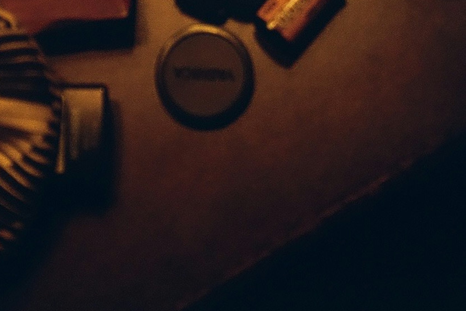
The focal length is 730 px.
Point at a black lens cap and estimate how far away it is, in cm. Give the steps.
Position in the image: (204, 77)
Edge pixels: (193, 26), (216, 127)
Size in pixels = sqrt((216 - 193)**2 + (127 - 26)**2) = 104 px
True size ~ 5.4 cm
Depth = focal length * true size / size in pixels = 730 * 5.4 / 104 = 37.9 cm
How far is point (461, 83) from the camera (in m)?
0.37
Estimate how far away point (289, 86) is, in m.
0.38
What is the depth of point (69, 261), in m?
0.37
